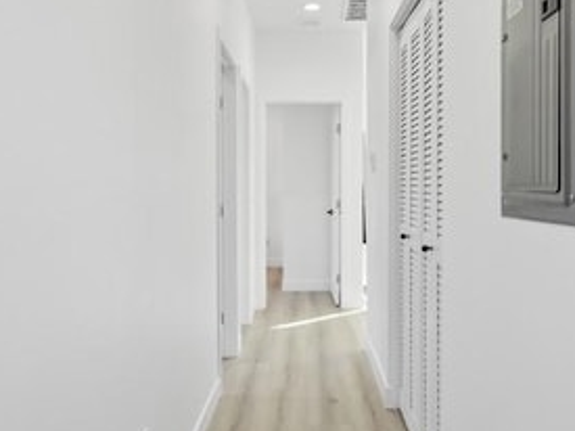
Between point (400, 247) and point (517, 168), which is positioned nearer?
point (517, 168)

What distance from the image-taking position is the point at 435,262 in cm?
270

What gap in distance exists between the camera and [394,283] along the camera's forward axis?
3717mm

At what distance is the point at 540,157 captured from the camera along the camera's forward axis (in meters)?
1.39

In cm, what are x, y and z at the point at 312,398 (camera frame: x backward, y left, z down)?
(-405, -14, 101)

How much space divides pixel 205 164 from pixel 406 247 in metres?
1.04

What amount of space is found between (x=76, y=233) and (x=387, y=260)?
245cm

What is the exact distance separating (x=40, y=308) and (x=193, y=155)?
184cm

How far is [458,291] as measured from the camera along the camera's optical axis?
2137 millimetres

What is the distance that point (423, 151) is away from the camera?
2.92 meters

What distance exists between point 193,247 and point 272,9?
340 cm

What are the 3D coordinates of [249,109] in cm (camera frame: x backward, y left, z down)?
(-608, 31, -89)

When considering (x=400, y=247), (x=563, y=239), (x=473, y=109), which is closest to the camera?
(x=563, y=239)

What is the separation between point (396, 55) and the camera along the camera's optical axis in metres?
3.66

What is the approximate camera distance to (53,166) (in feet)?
4.67

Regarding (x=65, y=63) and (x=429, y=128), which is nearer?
(x=65, y=63)

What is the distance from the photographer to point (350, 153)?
677cm

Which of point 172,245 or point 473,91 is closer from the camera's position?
point 473,91

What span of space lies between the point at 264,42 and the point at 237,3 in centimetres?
178

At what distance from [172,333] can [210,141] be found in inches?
51.6

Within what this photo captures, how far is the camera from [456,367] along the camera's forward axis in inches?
85.9

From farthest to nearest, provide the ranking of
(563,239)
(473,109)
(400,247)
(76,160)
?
(400,247)
(473,109)
(76,160)
(563,239)

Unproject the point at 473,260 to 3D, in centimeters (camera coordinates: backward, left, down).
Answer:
(-195, -50, 12)
